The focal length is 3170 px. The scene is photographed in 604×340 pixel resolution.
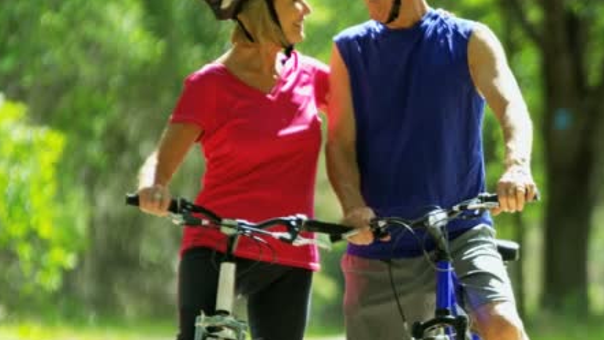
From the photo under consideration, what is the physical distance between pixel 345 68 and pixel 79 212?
27.5 m

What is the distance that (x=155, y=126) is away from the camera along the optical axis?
1773 inches

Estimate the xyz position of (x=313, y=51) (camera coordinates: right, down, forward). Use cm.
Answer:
(14, -138, 3687)

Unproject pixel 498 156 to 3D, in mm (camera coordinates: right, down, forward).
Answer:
(3098, -216, 50023)

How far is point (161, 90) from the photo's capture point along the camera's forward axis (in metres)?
39.9

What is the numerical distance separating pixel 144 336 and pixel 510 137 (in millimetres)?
33887

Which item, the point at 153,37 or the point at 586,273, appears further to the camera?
the point at 586,273

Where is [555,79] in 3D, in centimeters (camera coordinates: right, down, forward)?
(356, -127, 4451)

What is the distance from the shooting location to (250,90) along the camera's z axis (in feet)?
35.0

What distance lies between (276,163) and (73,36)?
1101 inches

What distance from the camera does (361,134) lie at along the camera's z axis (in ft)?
35.4

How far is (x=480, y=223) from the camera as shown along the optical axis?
10.4 m

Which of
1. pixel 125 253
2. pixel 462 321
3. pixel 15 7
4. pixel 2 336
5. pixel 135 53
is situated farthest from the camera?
pixel 125 253

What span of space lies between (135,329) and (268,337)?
37.7 m

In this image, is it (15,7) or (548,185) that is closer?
(15,7)

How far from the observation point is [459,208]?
31.8 ft

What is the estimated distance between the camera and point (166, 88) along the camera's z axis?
3936cm

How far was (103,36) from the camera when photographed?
133ft

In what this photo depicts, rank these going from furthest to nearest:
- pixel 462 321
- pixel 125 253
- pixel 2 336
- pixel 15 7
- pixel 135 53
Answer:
1. pixel 125 253
2. pixel 135 53
3. pixel 2 336
4. pixel 15 7
5. pixel 462 321

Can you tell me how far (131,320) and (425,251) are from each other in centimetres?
4566

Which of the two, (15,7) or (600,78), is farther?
(600,78)

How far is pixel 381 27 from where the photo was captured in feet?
35.7

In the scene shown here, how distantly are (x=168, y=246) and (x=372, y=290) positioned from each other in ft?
151
